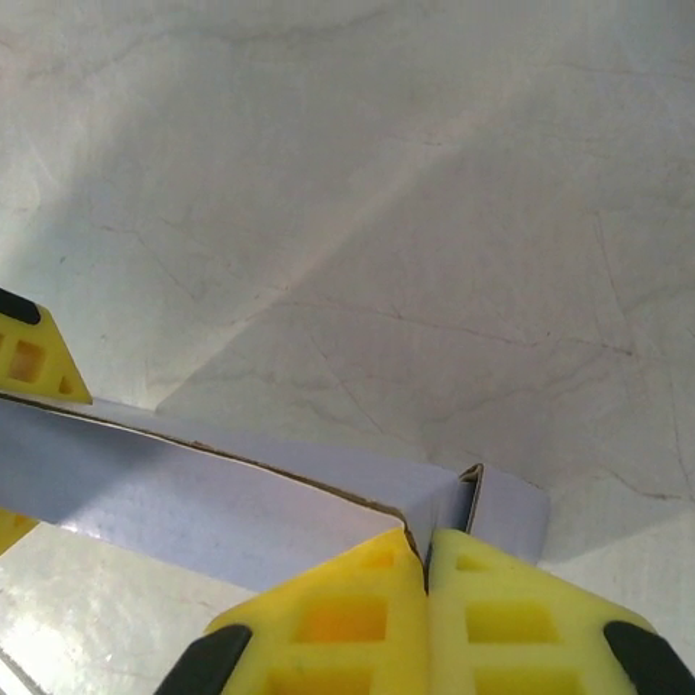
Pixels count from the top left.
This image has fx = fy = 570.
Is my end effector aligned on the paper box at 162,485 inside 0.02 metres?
no
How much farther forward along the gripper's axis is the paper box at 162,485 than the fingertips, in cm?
2.0 centimetres from the fingertips.
